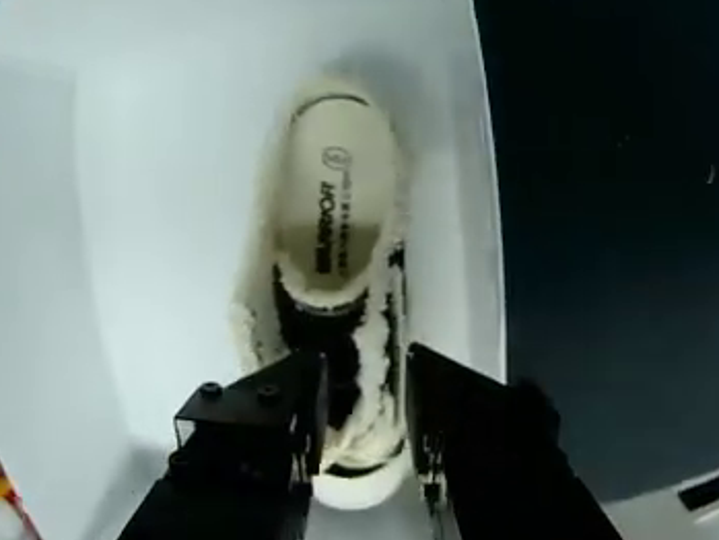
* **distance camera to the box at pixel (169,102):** 26.8 centimeters
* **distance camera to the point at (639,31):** 20.9 centimeters
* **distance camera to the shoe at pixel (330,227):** 24.2 centimeters
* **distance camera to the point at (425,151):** 25.0 centimeters
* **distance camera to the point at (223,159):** 27.0 centimeters
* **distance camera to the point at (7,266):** 22.6 centimeters
